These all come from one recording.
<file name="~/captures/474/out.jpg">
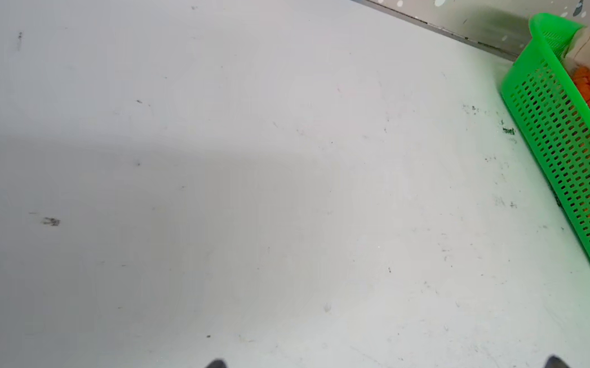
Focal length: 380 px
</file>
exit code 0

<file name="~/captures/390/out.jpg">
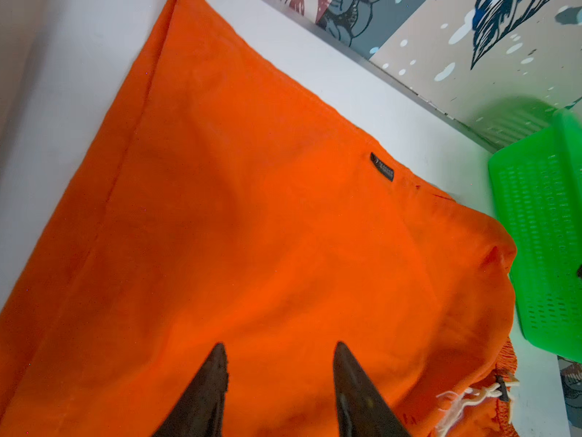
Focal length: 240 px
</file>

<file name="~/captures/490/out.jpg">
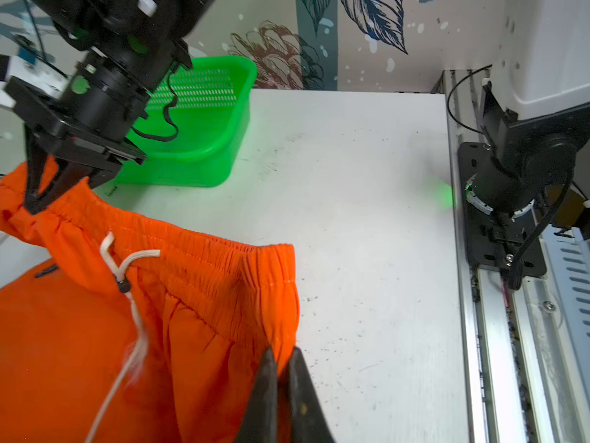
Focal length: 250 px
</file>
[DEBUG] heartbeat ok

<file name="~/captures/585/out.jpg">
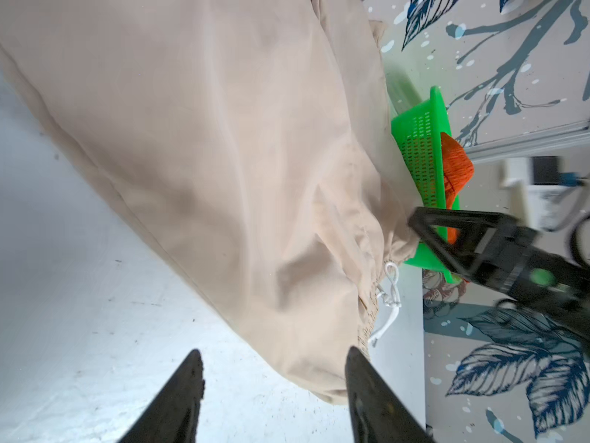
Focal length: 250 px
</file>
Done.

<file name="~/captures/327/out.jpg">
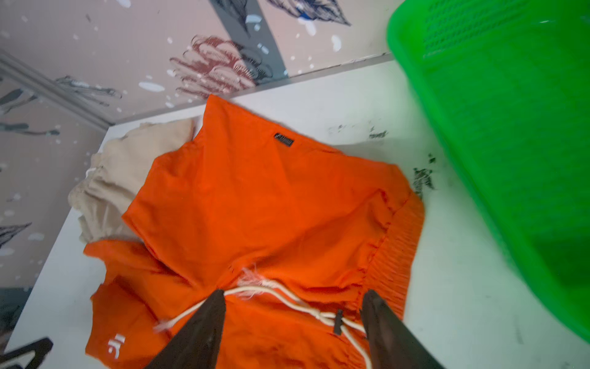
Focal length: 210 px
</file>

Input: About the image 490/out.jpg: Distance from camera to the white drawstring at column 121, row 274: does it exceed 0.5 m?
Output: No.
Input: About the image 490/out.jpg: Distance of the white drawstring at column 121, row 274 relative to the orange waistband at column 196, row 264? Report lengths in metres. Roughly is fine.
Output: 0.12
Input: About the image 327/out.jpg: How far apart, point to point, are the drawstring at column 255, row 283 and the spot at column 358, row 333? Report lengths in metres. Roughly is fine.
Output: 0.13
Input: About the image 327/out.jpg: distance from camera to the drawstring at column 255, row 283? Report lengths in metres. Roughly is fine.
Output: 0.28
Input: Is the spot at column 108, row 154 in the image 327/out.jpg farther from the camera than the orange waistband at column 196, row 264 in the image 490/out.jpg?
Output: Yes.
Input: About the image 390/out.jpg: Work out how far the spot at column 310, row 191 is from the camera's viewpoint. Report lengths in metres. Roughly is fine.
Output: 0.20
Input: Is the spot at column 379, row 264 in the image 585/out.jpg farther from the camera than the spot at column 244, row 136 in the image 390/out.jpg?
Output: Yes.
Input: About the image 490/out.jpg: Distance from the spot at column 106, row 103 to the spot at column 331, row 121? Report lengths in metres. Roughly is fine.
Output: 0.37
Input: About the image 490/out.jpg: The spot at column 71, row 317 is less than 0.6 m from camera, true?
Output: Yes.
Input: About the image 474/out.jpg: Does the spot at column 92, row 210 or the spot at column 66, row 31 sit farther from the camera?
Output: spot at column 66, row 31
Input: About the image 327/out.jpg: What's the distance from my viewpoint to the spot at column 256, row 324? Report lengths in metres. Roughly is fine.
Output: 0.27
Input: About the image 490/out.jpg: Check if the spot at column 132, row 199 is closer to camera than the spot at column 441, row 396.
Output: No.
